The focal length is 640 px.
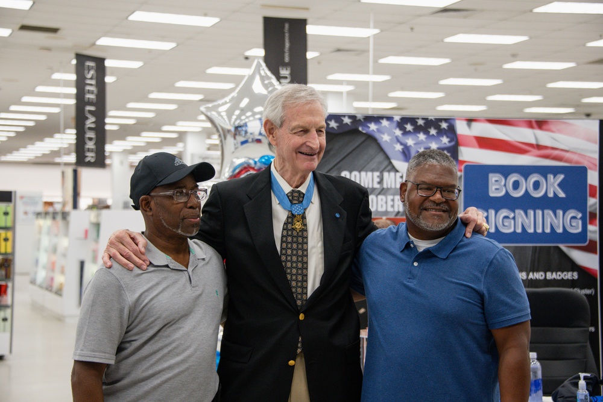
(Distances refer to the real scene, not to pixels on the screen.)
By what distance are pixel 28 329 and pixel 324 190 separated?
890 centimetres

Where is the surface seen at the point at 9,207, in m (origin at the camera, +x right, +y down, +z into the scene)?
(-3.55, 0.07, 7.80)

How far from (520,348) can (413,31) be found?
812 cm

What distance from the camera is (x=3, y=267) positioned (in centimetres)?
762

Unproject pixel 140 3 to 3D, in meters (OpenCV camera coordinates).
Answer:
(-2.04, -2.50, 8.12)

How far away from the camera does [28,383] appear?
657 centimetres

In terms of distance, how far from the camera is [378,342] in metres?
1.95

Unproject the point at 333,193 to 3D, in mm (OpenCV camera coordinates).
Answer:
(111, -25, 2199)

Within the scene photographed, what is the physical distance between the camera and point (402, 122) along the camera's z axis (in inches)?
164

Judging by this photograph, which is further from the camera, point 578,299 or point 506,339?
point 578,299

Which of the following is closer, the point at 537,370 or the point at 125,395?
the point at 125,395

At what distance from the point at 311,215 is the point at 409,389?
0.64 metres

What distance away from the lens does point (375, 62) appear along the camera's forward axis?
11266 millimetres

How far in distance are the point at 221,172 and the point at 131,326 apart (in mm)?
1940

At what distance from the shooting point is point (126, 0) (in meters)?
7.96

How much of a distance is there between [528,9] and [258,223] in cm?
740

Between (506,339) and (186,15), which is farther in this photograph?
(186,15)

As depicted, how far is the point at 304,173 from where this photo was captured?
2.15 m

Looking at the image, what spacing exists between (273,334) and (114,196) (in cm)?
1926

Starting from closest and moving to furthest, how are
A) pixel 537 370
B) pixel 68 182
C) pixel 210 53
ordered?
1. pixel 537 370
2. pixel 210 53
3. pixel 68 182

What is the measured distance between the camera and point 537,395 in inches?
101

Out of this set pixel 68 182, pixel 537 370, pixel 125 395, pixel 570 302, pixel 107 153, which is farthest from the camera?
pixel 107 153

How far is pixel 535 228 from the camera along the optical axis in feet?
13.5
